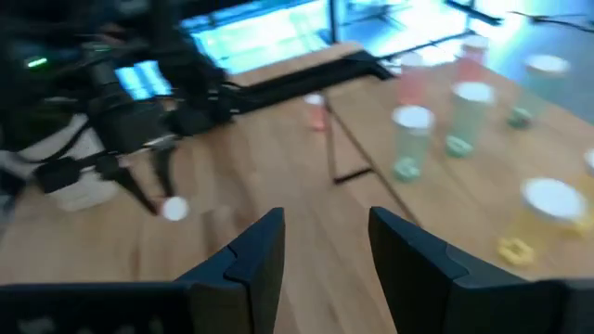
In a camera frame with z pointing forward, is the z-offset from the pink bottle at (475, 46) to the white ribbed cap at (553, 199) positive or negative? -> negative
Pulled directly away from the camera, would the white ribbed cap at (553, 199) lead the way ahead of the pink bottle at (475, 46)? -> no
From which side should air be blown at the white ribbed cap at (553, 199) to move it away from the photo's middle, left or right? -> left
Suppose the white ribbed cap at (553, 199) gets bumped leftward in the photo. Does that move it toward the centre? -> yes
